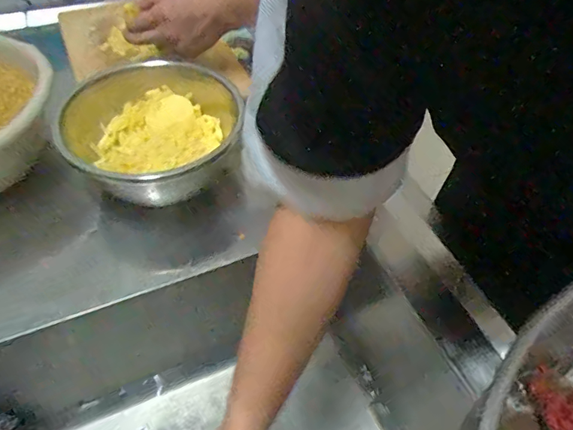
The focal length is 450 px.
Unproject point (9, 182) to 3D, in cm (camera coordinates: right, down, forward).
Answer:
(-32.0, -3.7, 52.3)

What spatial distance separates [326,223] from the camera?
1.157ft

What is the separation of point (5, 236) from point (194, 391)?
0.33 metres

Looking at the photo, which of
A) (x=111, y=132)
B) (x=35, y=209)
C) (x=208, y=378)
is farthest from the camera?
(x=208, y=378)

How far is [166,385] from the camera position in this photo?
645 millimetres

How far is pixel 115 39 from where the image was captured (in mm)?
716

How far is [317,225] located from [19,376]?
454 millimetres

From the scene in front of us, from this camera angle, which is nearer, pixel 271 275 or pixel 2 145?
pixel 271 275

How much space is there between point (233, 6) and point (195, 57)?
0.09m

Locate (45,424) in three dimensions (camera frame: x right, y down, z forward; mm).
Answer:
(-310, 270, 583)

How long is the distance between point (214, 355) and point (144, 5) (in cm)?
49.3

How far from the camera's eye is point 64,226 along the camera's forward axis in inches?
21.02

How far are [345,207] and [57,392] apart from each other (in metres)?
0.48

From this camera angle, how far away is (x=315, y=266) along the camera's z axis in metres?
0.36

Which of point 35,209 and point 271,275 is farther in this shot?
point 35,209

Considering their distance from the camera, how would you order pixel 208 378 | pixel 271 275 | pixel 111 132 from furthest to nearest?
pixel 208 378, pixel 111 132, pixel 271 275

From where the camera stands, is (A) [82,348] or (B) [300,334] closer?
(B) [300,334]

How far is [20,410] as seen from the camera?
22.32 inches

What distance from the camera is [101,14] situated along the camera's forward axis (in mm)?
781

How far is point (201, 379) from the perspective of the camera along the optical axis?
0.66 meters

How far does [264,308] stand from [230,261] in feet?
0.48

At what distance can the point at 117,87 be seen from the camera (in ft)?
1.92

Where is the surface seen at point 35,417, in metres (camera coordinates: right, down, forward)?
(-0.320, 0.259, 0.578)
